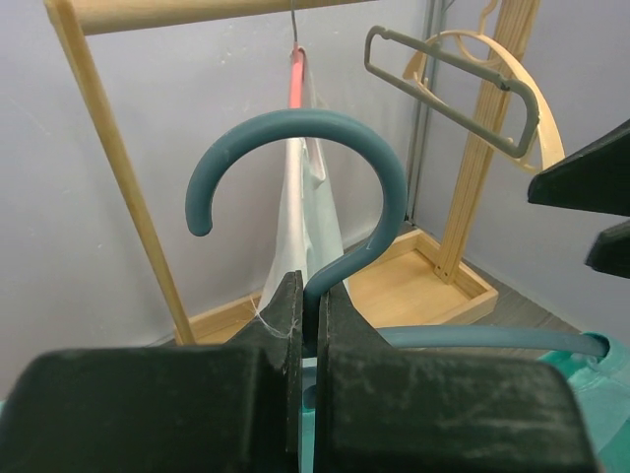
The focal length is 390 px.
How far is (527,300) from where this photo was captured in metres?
0.779

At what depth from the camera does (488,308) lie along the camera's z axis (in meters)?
0.741

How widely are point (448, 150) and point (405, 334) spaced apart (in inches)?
32.07

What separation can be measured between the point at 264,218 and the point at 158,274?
0.348m

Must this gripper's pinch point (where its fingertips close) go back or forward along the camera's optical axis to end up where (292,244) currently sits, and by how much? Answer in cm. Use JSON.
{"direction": "forward", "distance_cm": 15.5}

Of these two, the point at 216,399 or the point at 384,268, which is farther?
the point at 384,268

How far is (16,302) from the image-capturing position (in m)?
0.554

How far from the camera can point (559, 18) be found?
60.3cm

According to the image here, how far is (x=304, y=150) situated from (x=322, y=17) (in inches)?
16.04

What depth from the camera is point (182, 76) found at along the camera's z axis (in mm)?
547

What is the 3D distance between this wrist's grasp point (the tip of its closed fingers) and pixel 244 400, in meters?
0.114

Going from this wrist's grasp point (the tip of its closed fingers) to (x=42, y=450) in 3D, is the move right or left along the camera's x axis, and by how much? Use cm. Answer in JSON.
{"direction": "left", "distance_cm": 1.8}

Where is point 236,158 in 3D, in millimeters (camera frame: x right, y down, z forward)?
(-18, -19, 89)

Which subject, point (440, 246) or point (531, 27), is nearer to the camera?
point (531, 27)

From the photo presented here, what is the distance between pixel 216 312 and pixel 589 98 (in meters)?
0.726

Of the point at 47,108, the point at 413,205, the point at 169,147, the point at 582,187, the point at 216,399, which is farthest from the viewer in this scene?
the point at 413,205

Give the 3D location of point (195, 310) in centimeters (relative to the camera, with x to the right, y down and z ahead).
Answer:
(-24.1, 14.6, 77.4)

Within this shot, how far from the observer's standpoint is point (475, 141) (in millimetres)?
618

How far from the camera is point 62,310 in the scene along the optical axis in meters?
0.603

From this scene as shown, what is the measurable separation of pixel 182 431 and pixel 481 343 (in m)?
0.146

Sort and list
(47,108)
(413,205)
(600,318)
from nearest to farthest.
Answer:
1. (47,108)
2. (600,318)
3. (413,205)

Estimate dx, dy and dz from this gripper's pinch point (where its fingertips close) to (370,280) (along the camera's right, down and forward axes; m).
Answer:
(0.121, 0.074, 0.682)

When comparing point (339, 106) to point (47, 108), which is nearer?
point (47, 108)

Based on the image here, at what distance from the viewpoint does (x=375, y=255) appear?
4.30 inches

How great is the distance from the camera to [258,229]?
77.2 centimetres

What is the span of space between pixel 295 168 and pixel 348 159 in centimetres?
53.2

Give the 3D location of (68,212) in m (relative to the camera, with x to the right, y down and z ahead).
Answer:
(-0.350, -0.037, 0.542)
